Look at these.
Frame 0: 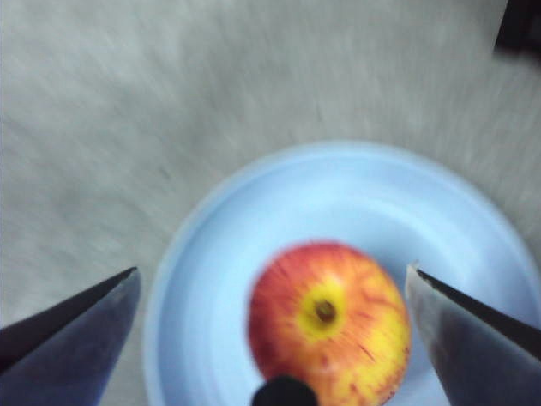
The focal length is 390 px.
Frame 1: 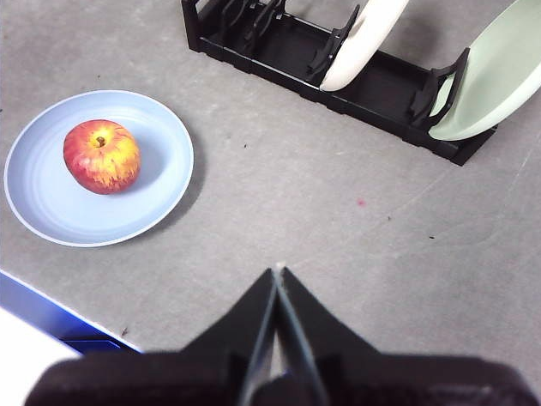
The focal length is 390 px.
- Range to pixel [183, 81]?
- 0.519 metres
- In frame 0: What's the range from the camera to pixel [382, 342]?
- 0.141 metres
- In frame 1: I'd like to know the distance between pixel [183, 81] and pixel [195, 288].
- 0.278 metres
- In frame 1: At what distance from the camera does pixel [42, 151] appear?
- 0.459 metres
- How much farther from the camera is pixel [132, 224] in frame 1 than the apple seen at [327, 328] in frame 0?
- 0.280 metres
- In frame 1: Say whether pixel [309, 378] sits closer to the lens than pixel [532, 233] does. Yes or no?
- Yes
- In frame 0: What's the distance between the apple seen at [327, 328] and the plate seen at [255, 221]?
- 0.121 metres
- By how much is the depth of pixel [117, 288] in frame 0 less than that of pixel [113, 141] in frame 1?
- 0.279 metres
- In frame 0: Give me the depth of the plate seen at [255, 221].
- 0.258 metres
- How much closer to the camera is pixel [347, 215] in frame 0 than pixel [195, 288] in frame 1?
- 0.163 metres
